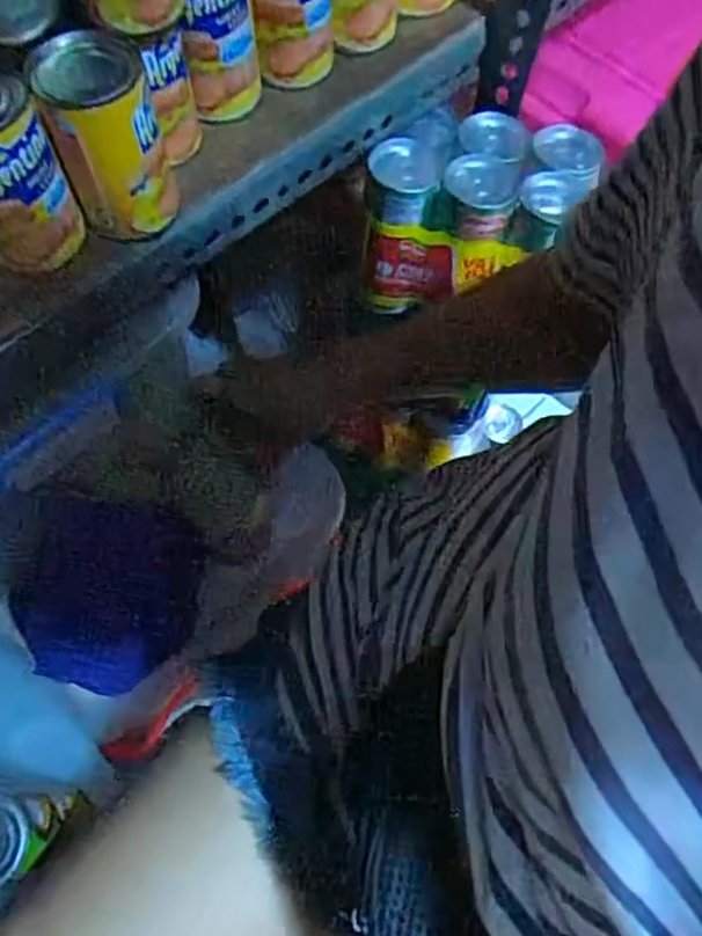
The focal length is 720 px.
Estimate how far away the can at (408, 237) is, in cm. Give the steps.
Edges: (401, 136), (401, 314)
Actual size ≈ 13.2 cm
Size in the image = 314 - 136 = 178 px
Distance = focal length × actual size / size in the image = 720 × 13.2 / 178 = 53.4 cm
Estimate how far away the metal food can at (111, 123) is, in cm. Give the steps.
Edges: (70, 31), (141, 240)
Actual size ≈ 11.4 cm
Size in the image = √((141 - 70)² + (240 - 31)²) = 221 px
Distance = focal length × actual size / size in the image = 720 × 11.4 / 221 = 37.1 cm
